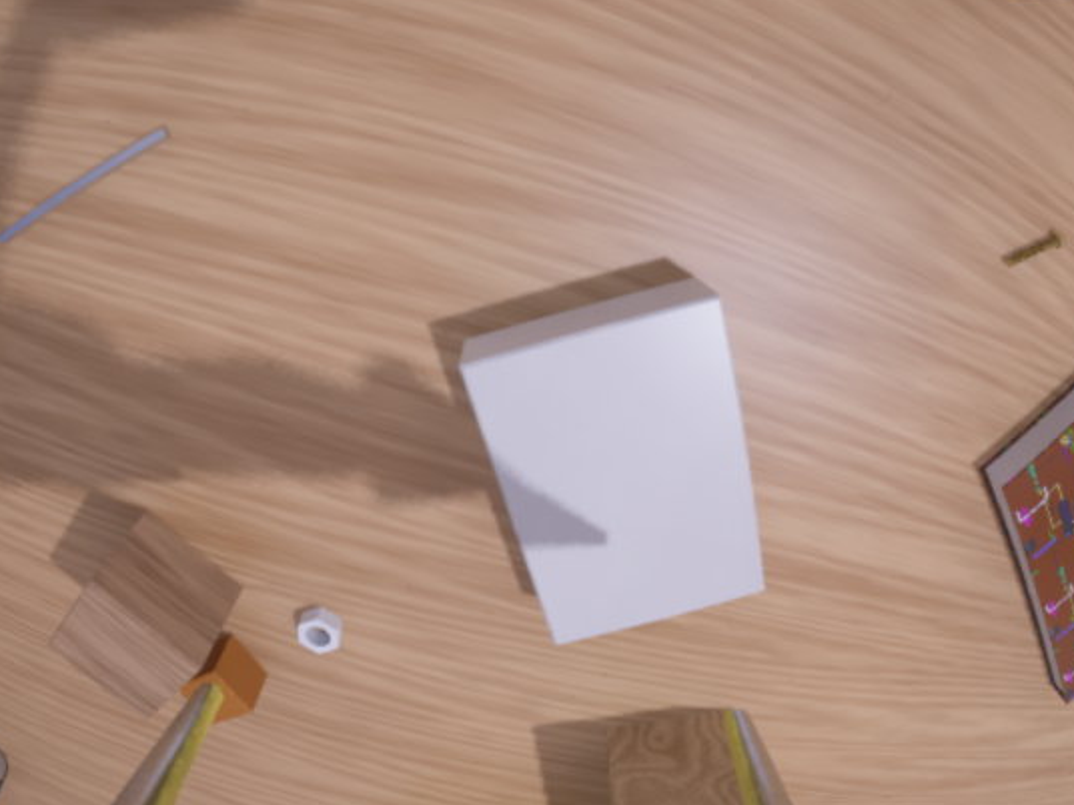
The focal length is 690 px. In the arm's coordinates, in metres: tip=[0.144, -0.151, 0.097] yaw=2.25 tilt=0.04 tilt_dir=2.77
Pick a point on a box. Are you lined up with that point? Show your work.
Box: at (622, 457)
Spot straight below the gripper: (480, 518)
Offset right in the image: about 0.035 m
Offset up in the image: about 0.031 m
Image right, in the arm's axes = (cos(yaw), sin(yaw)) = (cos(2.25), sin(2.25)) = (-0.628, 0.778)
Image up, in the arm's axes = (-sin(yaw), cos(yaw)) = (-0.778, -0.628)
Move = offset right * image right + offset up * image up = 0.035 * (-0.628, 0.778) + 0.031 * (-0.778, -0.628) = (-0.046, 0.008) m
Target = tip + move = (0.144, -0.151) + (-0.046, 0.008) = (0.098, -0.143) m
Distance to move = sqrt((-0.046)^2 + 0.008^2) = 0.047 m
Lined up (within 0.02 m)? 0.047 >= 0.02, so no
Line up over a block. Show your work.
Block: at (147, 617)
Spot straight below the gripper: (480, 518)
Offset right in the image: about -0.092 m
Offset up in the image: about -0.015 m
Image right, in the arm's axes = (cos(yaw), sin(yaw)) = (cos(2.25), sin(2.25)) = (-0.628, 0.778)
Image up, in the arm's axes = (-sin(yaw), cos(yaw)) = (-0.778, -0.628)
Move = offset right * image right + offset up * image up = -0.092 * (-0.628, 0.778) + (-0.015) * (-0.778, -0.628) = (0.069, -0.062) m
Target = tip + move = (0.144, -0.151) + (0.069, -0.062) = (0.213, -0.213) m
Distance to move = sqrt(0.069^2 + (-0.062)^2) = 0.093 m
Already lined up (within 0.02 m)? 0.093 >= 0.02, so no
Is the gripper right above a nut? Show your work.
Nut: at (317, 637)
Spot straight below the gripper: (480, 518)
Offset right in the image: about -0.053 m
Offset up in the image: about -0.046 m
Image right, in the arm's axes = (cos(yaw), sin(yaw)) = (cos(2.25), sin(2.25)) = (-0.628, 0.778)
Image up, in the arm's axes = (-sin(yaw), cos(yaw)) = (-0.778, -0.628)
Move = offset right * image right + offset up * image up = -0.053 * (-0.628, 0.778) + (-0.046) * (-0.778, -0.628) = (0.069, -0.012) m
Target = tip + move = (0.144, -0.151) + (0.069, -0.012) = (0.213, -0.163) m
Distance to move = sqrt(0.069^2 + (-0.012)^2) = 0.070 m
Lined up (within 0.02 m)? 0.070 >= 0.02, so no
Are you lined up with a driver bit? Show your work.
Driver bit: at (85, 183)
Spot straight below the gripper: (480, 518)
Offset right in the image: about -0.107 m
Offset up in the image: about 0.099 m
Image right, in the arm's axes = (cos(yaw), sin(yaw)) = (cos(2.25), sin(2.25)) = (-0.628, 0.778)
Image up, in the arm's axes = (-sin(yaw), cos(yaw)) = (-0.778, -0.628)
Move = offset right * image right + offset up * image up = -0.107 * (-0.628, 0.778) + 0.099 * (-0.778, -0.628) = (-0.010, -0.145) m
Target = tip + move = (0.144, -0.151) + (-0.010, -0.145) = (0.134, -0.296) m
Distance to move = sqrt((-0.010)^2 + (-0.145)^2) = 0.145 m
Lined up (within 0.02 m)? 0.145 >= 0.02, so no
